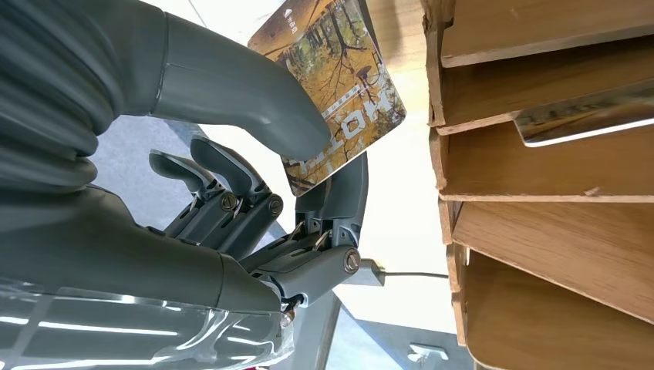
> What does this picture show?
A dark grey robotic hand holds a card with a golden woodland picture beside a wooden rack with several slots.
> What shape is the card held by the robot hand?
Rectangular with rounded corners
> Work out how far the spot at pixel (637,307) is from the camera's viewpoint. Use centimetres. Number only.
13.5
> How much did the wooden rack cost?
Can't tell from the photo
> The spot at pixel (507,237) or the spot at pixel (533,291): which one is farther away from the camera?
spot at pixel (533,291)
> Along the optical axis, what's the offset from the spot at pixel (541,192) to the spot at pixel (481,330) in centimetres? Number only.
4.4
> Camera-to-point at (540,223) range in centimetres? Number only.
14.5
